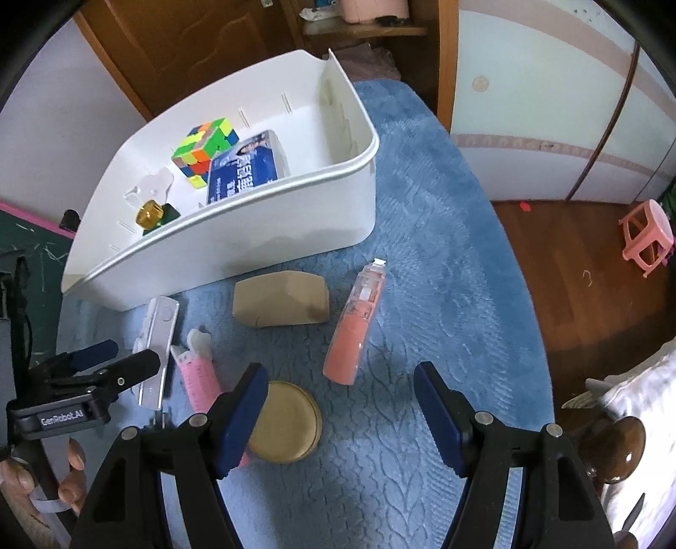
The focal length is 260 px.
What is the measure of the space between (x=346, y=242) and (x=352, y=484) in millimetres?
161

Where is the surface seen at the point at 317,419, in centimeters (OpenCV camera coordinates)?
(-1.4, 7.1, 14.2)

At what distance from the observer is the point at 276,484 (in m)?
0.139

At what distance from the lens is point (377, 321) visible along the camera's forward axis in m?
0.166

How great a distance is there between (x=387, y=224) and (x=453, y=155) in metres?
0.106

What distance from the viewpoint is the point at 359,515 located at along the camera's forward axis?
12.4 cm

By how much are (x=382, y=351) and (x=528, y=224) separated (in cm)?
109.3

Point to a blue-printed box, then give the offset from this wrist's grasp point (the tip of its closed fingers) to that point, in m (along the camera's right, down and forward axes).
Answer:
(245, 167), offset (-0.066, -0.125, 0.022)

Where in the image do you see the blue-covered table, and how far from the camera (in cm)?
[444,262], 17.1 cm

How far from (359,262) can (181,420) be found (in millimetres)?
190

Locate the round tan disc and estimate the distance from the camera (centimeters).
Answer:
(285,427), 13.9 centimeters

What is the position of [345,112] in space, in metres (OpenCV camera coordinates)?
(0.003, -0.163, 0.187)

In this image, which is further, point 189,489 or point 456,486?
point 456,486

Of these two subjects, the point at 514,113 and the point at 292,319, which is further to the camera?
the point at 514,113

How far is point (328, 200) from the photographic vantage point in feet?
0.418

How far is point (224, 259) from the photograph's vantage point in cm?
16.7

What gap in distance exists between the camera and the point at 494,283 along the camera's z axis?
0.158 m

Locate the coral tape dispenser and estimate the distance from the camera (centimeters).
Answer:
(355, 325), 12.2 centimeters

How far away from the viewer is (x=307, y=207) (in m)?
0.130

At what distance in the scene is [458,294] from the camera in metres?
0.161

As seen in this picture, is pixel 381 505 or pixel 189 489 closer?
pixel 189 489
